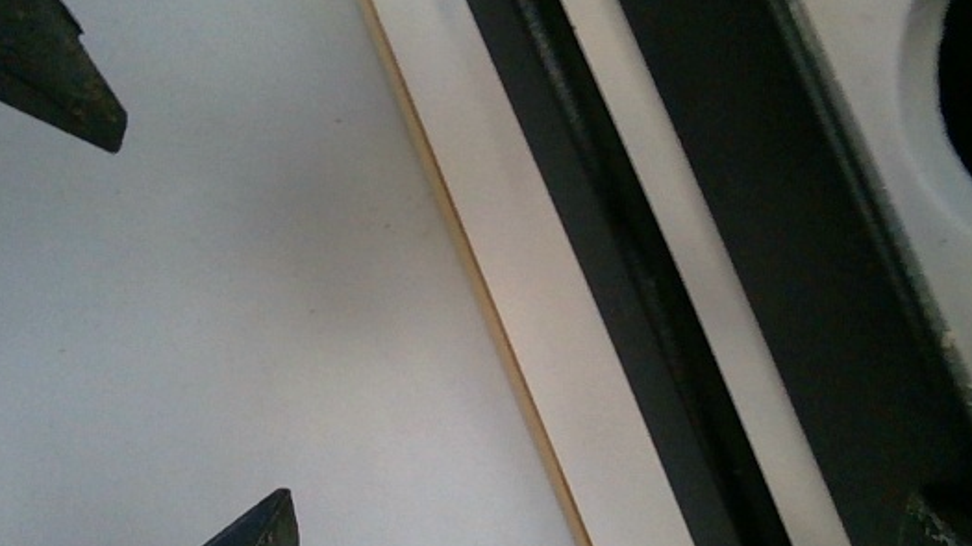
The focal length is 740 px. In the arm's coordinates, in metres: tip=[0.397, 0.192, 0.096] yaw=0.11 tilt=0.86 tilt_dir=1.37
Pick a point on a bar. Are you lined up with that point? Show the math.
Bar: at (637, 319)
Where the gripper would land if it went straight down: (384, 537)
Offset right in the picture ~ 0.001 m
Offset up in the picture ~ 0.023 m
Picture right, in the arm's axes = (cos(yaw), sin(yaw)) = (cos(0.11), sin(0.11)) = (0.994, 0.110)
Picture up, in the arm's axes = (-sin(yaw), cos(yaw)) = (-0.110, 0.994)
Move = offset right * picture right + offset up * picture up = 0.001 * (0.994, 0.110) + 0.023 * (-0.110, 0.994) = (-0.002, 0.023) m
New position = tip + move = (0.397, 0.192) + (-0.002, 0.023) = (0.395, 0.215) m
Distance to move = sqrt((-0.002)**2 + 0.023**2) = 0.023 m
Lined up (within 0.02 m)? 0.023 >= 0.02, so no
